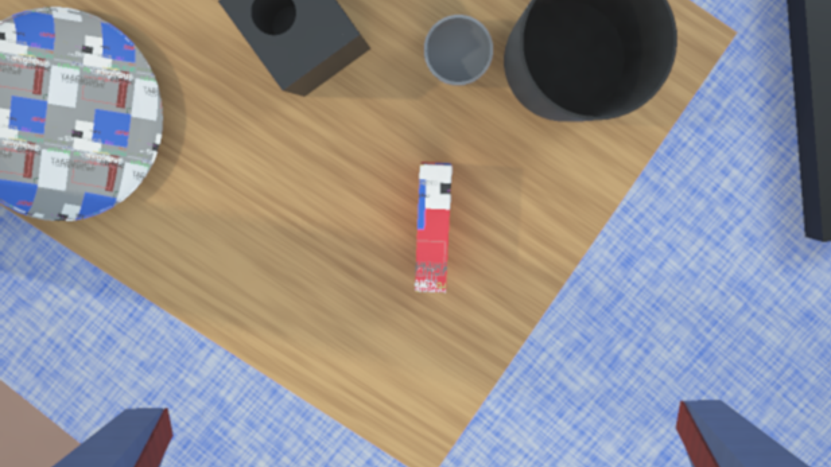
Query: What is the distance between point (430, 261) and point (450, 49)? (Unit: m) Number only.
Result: 0.14
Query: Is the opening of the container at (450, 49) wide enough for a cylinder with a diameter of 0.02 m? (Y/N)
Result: Y
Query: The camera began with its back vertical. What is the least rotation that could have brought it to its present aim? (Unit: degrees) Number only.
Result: 81
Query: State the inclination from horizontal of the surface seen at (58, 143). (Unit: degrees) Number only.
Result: 0
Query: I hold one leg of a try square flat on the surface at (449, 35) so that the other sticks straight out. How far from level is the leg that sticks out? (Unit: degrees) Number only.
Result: 89
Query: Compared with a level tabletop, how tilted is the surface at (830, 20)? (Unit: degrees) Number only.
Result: 0
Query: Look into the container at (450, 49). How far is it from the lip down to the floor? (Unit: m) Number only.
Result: 0.02
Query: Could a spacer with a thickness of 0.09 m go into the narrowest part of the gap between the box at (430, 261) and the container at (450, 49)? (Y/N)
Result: N
